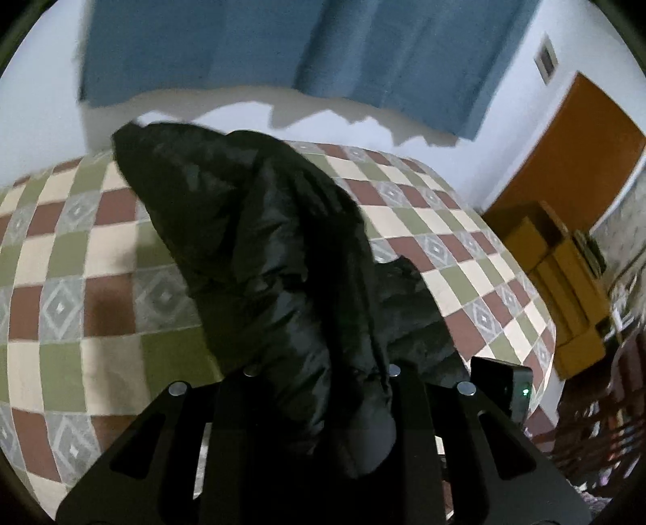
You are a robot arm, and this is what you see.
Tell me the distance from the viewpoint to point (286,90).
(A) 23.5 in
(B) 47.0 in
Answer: (A)
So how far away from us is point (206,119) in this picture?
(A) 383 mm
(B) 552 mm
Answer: (B)
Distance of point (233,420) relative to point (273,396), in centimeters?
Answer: 1.8 cm.
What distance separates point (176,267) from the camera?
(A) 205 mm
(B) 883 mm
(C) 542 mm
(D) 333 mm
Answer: (D)
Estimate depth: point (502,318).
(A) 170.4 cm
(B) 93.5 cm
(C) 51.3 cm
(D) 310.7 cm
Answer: (C)
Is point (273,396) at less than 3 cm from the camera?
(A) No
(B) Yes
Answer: (A)
